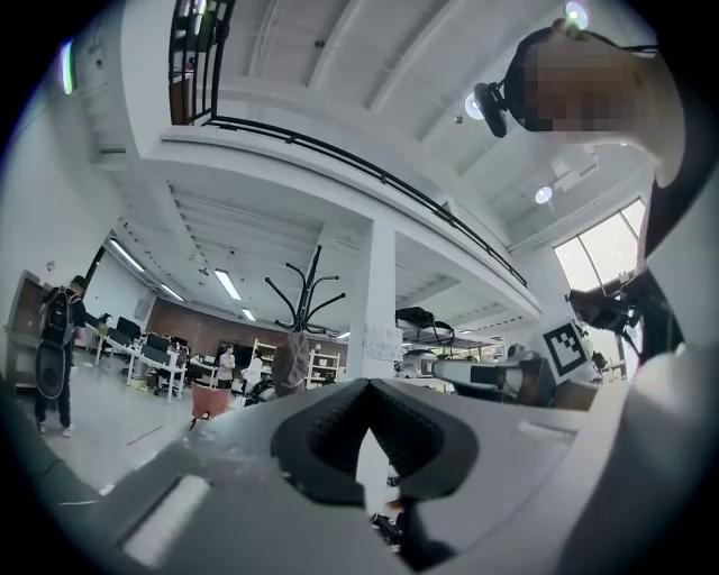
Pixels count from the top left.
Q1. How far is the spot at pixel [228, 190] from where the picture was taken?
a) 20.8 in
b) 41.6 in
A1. b) 41.6 in

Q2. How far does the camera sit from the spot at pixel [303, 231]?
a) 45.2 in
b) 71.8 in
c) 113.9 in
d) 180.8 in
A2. b) 71.8 in

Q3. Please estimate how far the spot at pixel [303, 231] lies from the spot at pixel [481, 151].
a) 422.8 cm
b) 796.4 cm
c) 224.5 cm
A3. a) 422.8 cm

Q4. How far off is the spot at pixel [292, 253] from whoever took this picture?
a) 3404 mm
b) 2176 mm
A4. b) 2176 mm

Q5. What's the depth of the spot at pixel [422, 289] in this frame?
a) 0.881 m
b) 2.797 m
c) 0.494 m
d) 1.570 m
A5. b) 2.797 m

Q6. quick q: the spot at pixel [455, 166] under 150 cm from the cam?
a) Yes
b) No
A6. b) No

